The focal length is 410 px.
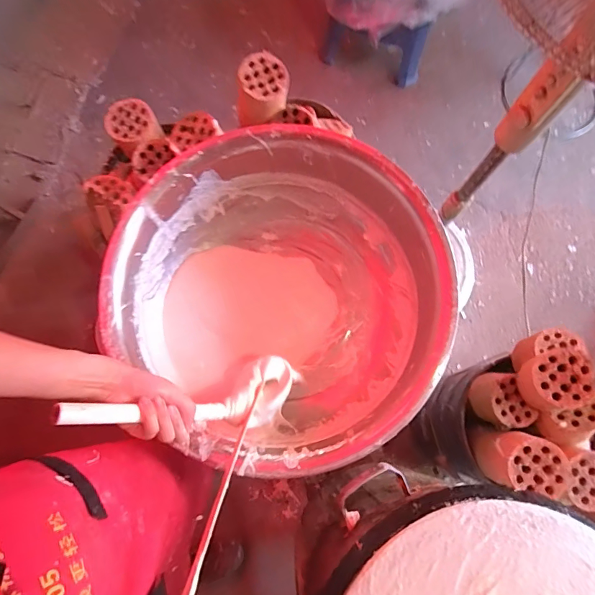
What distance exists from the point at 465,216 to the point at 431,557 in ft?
3.977

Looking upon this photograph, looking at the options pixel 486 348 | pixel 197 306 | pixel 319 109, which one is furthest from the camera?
pixel 486 348

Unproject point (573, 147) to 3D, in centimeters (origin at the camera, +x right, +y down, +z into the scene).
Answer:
(98.8, -53.8, 149.4)

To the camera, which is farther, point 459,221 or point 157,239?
point 459,221

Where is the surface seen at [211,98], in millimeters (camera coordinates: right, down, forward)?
(-306, -710, 1480)

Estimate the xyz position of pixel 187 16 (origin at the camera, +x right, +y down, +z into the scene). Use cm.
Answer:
(-42.1, -107.2, 159.2)

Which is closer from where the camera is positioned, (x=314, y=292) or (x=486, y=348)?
(x=314, y=292)

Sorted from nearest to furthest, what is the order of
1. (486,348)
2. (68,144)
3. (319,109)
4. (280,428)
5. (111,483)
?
(111,483) → (280,428) → (319,109) → (486,348) → (68,144)

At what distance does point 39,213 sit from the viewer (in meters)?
1.353

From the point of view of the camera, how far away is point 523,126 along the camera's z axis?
644 millimetres

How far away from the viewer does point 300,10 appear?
1.501m

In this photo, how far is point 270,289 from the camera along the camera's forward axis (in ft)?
2.534

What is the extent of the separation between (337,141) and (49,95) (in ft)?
4.572

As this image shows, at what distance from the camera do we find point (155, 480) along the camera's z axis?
0.532 metres

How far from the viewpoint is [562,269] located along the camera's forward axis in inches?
54.74

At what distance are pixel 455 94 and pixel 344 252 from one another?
1.183 meters

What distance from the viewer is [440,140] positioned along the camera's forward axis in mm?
1495

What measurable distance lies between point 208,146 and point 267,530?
1035 mm

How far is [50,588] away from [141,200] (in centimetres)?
50.5

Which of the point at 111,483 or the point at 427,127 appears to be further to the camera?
the point at 427,127

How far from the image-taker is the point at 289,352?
73.6 cm

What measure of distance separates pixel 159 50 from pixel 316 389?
1.419m

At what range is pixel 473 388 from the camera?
0.827 m
